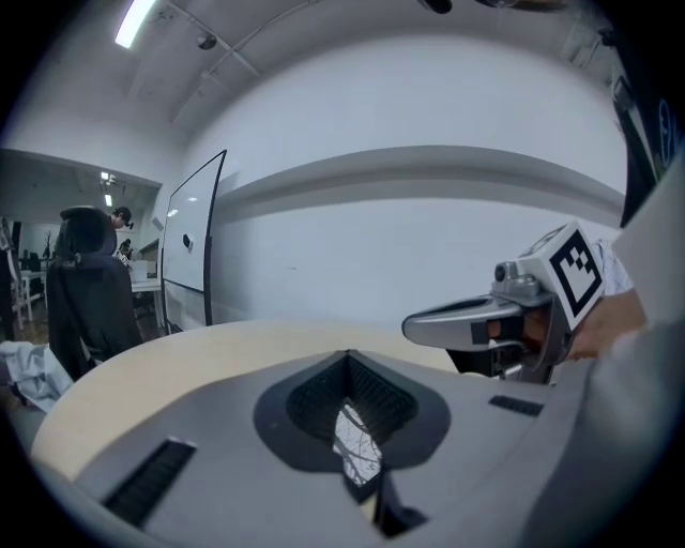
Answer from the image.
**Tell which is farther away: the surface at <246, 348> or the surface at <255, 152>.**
surface at <255, 152>

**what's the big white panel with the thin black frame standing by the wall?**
it's a whiteboard.

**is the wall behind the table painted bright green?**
no, it's white.

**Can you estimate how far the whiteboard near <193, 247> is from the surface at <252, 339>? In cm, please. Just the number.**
80.3

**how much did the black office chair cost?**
i can't tell the chair's price from the photo.

